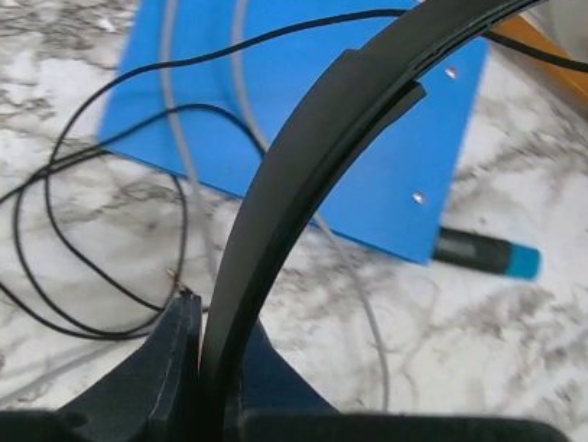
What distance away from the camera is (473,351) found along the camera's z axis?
0.44 m

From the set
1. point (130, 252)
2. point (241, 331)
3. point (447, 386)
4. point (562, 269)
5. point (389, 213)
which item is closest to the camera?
point (241, 331)

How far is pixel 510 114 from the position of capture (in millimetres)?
451

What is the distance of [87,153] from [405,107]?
9.95 inches

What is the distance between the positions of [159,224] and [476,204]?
24.2 centimetres

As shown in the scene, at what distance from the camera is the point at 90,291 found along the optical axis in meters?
0.30

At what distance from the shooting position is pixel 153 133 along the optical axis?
0.31m

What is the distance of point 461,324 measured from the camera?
430mm

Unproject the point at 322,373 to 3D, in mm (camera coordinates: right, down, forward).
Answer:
(19, 100, 373)

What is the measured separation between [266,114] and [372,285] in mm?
138

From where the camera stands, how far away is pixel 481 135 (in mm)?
436

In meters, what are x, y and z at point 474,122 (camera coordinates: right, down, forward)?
(0.132, -0.073, 0.433)

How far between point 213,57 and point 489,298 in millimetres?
275

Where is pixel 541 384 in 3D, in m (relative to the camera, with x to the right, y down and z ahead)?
(0.200, 0.134, 0.474)

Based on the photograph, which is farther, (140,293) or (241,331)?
(140,293)

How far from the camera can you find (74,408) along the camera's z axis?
7.4 centimetres

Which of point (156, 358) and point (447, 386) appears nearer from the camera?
point (156, 358)

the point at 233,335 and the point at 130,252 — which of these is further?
the point at 130,252

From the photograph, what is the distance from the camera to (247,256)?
3.40 inches

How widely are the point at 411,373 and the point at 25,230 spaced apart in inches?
10.85

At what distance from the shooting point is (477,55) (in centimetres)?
40.1

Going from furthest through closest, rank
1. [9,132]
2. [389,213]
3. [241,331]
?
[389,213] → [9,132] → [241,331]

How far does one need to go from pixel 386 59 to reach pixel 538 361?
0.45 meters
